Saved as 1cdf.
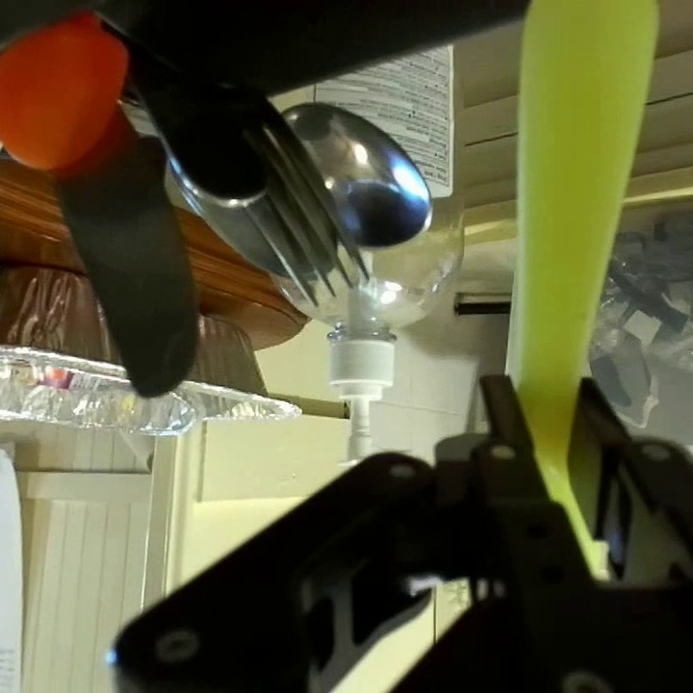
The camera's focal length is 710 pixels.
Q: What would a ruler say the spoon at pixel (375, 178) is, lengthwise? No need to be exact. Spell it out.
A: five centimetres
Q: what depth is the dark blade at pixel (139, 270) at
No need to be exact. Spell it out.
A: fourteen centimetres
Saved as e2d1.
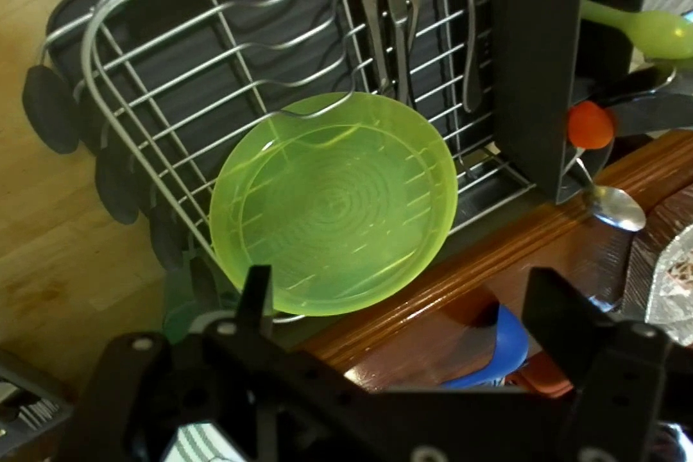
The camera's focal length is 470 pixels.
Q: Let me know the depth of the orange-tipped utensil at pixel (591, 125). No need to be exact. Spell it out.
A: thirty-five centimetres
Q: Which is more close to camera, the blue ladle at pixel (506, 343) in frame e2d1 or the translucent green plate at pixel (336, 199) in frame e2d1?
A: the translucent green plate
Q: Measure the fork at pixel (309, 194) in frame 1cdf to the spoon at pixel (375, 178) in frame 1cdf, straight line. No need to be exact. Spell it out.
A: two centimetres
